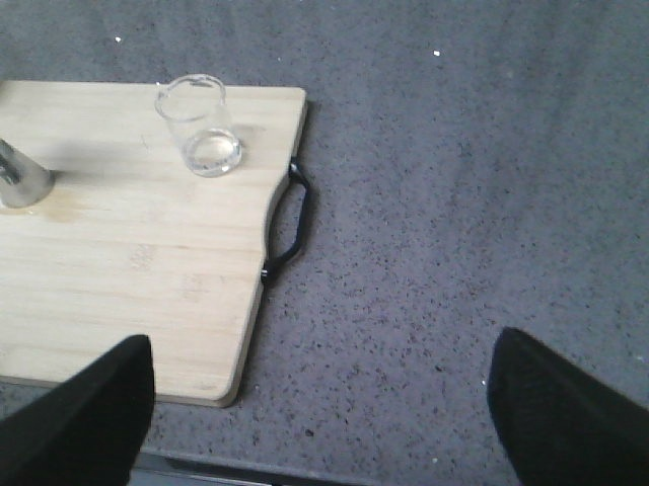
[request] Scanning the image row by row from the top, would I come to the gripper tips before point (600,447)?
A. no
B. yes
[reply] B
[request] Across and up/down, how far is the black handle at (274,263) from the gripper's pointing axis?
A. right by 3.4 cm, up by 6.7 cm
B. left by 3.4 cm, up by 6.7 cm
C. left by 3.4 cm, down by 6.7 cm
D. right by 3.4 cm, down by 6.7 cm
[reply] C
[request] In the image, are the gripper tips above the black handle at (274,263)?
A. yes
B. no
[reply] B
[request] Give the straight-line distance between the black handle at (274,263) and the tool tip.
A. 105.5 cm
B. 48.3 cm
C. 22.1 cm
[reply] C
